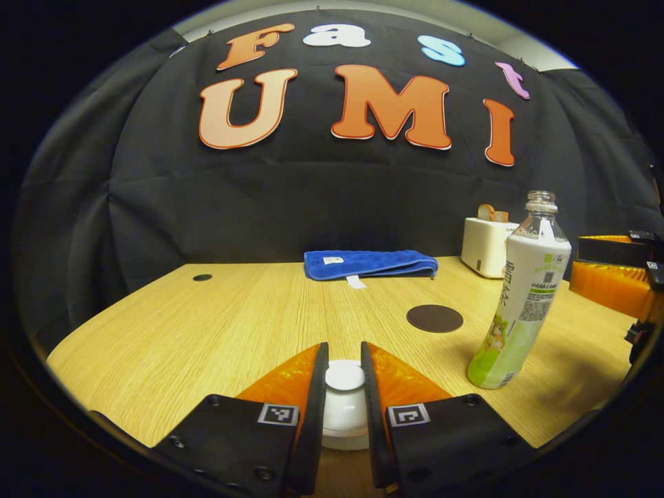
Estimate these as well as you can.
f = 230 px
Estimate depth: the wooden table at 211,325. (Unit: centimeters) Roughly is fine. 28 centimeters, roughly.
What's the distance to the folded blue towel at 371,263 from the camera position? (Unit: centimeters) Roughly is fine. Estimated at 53 centimeters.
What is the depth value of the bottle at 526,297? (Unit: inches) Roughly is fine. Looks like 4 inches.
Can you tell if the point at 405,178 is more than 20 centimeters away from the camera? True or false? true
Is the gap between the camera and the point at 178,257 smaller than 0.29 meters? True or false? false
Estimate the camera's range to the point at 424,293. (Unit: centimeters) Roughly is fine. Roughly 39 centimeters.
